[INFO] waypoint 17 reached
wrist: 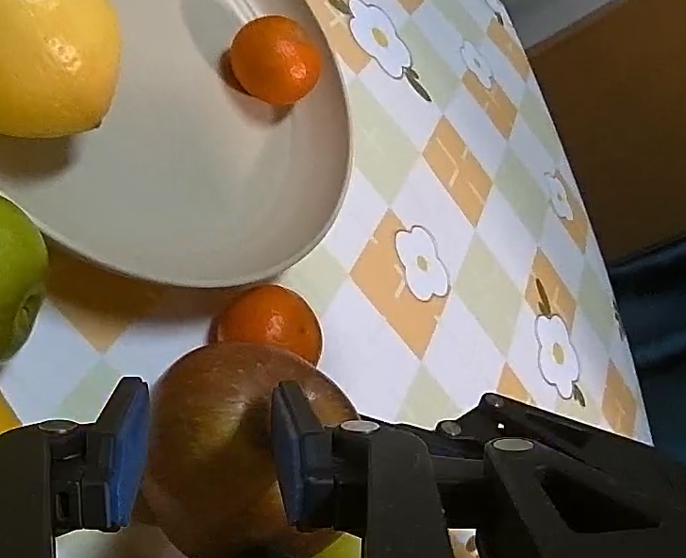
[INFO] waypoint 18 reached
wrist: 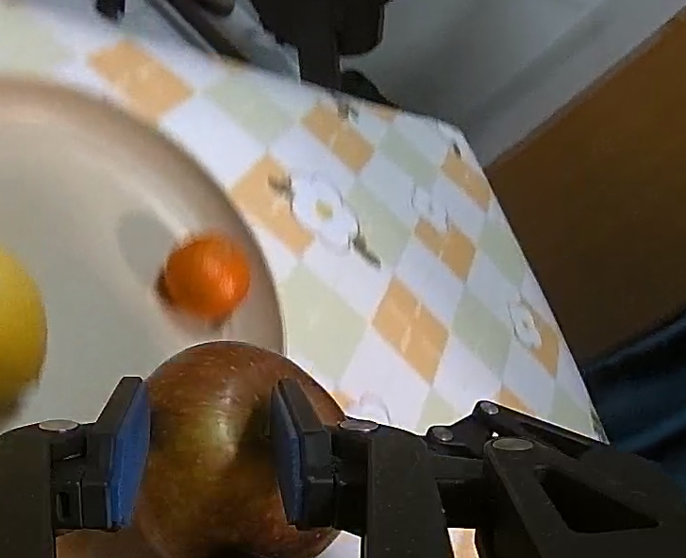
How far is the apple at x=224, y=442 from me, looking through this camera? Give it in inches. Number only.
5.9
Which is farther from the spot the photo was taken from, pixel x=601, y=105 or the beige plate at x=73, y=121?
pixel x=601, y=105
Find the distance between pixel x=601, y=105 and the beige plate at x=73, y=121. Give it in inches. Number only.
27.3
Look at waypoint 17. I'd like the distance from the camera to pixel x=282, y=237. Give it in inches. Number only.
9.9
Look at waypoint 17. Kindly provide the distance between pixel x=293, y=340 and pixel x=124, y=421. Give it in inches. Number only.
4.4
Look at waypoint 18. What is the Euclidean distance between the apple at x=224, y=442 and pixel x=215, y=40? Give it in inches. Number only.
49.0
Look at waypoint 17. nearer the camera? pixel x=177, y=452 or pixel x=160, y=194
pixel x=177, y=452
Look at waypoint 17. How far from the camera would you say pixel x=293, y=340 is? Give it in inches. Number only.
8.9
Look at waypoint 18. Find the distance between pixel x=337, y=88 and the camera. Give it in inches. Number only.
48.8
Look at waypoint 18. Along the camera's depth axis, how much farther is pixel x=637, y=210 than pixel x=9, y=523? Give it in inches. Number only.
30.9
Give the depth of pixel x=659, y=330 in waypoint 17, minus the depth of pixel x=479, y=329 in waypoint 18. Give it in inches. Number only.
16.8
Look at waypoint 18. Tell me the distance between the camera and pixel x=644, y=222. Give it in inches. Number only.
33.8
